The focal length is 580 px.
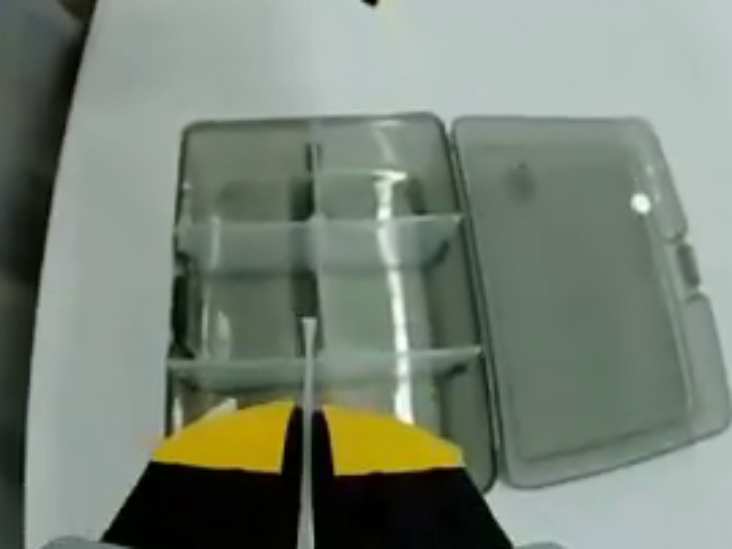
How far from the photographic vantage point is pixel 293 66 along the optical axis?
1.005 ft

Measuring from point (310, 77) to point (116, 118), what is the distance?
0.110m

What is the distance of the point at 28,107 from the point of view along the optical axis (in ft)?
0.898

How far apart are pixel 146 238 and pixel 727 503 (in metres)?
0.320

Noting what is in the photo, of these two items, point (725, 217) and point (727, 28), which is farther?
point (727, 28)

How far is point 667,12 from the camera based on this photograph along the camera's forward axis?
348 mm

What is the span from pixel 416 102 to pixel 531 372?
15.8cm

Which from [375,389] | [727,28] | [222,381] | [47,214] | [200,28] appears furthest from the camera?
[727,28]

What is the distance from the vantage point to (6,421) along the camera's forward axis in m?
0.236

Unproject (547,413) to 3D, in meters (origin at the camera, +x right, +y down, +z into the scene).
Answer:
(0.073, 0.059, 0.224)

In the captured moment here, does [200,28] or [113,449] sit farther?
[200,28]

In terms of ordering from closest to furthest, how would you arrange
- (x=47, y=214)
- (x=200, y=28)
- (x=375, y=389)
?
(x=375, y=389), (x=47, y=214), (x=200, y=28)

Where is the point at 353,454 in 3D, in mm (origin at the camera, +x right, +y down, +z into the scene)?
(-2, 32, 100)

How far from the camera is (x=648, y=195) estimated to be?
0.262m

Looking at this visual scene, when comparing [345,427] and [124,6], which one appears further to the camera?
[124,6]

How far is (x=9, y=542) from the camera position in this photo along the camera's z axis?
21.4cm

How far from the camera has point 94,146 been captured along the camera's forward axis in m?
0.280

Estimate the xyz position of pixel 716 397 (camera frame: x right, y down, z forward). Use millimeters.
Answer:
(158, 63, 225)

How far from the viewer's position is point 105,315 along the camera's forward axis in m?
0.250

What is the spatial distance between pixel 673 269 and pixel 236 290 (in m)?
0.204

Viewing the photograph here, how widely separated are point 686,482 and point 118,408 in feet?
0.869

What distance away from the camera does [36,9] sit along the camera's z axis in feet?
0.894

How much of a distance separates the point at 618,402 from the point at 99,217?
256 mm
